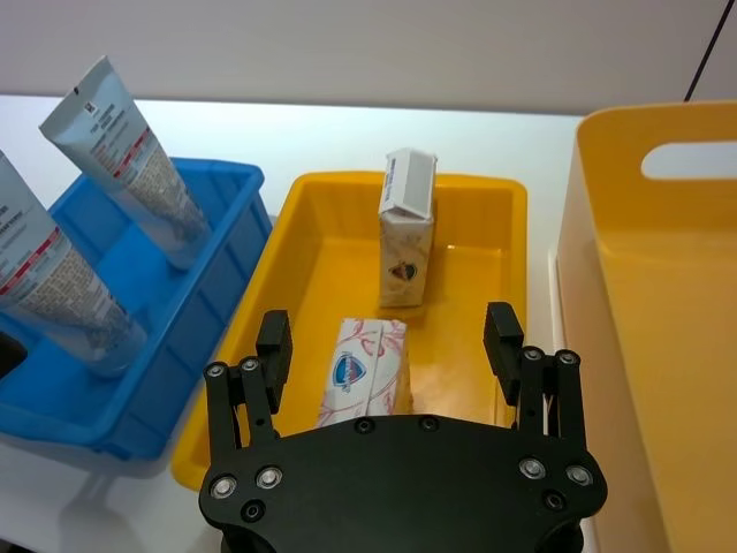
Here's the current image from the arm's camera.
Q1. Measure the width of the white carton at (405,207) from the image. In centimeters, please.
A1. The estimated width of the white carton at (405,207) is 3.2 cm.

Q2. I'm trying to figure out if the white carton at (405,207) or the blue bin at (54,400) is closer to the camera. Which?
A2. Looking at the white carton at (405,207) and the blue bin at (54,400), the camera sits closer to the white carton.

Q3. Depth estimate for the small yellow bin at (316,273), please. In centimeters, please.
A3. The distance between the lens and the small yellow bin at (316,273) is 39.3 cm.

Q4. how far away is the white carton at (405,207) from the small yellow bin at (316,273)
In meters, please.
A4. Taking depth into account, the small yellow bin at (316,273) and the white carton at (405,207) are 0.141 m apart.

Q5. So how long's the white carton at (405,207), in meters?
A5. The longest visible dimension of the white carton at (405,207) is 0.116 m.

